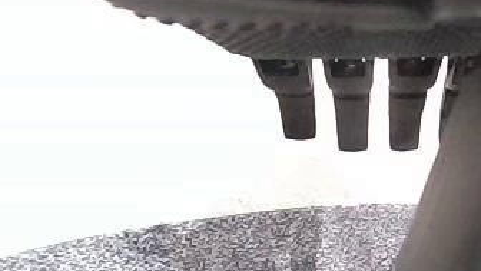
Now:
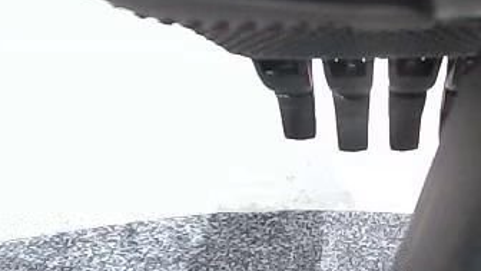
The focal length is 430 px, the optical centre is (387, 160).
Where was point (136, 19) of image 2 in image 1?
out of view
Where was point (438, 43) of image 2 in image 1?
on the gripper
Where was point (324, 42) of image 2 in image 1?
on the gripper
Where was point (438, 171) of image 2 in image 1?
on the gripper
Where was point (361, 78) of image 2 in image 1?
on the gripper
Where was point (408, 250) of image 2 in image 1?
on the gripper
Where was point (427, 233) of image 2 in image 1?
on the gripper
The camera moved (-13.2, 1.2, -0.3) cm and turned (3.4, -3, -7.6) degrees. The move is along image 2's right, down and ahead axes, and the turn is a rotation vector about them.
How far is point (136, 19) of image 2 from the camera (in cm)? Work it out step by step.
Match in image 1: out of view, so can't triangulate
Depth: about 53.6 cm
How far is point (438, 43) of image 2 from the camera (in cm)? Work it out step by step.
Match in image 1: it moves with the camera, so can't triangulate
Depth: about 7.8 cm
